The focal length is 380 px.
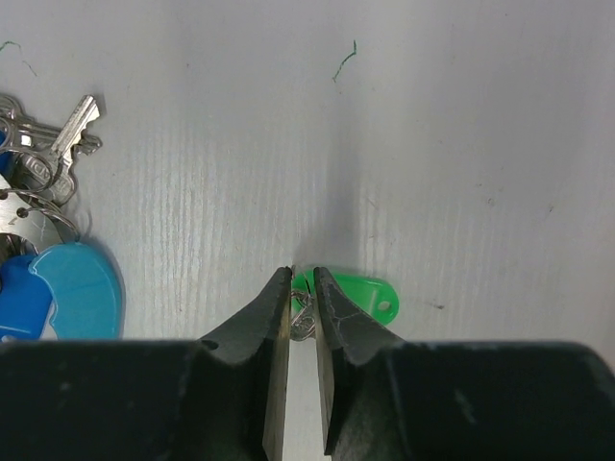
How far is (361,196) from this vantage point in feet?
0.518

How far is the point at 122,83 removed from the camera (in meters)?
0.150

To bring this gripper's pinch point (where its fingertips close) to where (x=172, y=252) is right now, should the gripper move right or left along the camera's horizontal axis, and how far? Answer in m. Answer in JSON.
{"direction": "left", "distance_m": 0.057}

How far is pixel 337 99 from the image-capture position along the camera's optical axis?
151mm

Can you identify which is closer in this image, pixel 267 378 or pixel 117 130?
pixel 267 378

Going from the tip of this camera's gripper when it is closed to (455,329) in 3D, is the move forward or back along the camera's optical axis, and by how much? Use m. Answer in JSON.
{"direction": "forward", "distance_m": 0.019}

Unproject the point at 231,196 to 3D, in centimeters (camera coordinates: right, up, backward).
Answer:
(-3.2, 1.5, -15.8)

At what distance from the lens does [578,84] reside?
0.487 feet

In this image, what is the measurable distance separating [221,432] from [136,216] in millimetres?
136

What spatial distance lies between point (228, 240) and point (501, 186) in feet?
0.386

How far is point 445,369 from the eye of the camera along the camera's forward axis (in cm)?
3.3

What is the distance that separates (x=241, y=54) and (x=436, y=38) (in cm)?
7.7

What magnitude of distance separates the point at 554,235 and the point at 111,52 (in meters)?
0.199

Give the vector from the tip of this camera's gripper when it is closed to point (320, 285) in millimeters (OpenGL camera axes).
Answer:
(6, -1, 27)

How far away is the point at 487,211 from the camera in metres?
0.158

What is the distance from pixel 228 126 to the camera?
0.502 ft

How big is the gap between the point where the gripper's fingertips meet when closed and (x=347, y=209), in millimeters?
33

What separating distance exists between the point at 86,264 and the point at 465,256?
16.2cm

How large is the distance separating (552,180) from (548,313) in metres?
0.060

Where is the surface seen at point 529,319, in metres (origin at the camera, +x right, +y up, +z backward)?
(0.100, -0.039, -0.167)

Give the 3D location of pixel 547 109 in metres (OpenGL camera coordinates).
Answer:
(0.097, 0.049, -0.150)

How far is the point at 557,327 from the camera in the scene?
0.549ft

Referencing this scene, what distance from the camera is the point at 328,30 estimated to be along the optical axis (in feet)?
0.479

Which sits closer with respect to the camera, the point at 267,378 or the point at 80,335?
the point at 267,378

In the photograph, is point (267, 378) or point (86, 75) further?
point (86, 75)
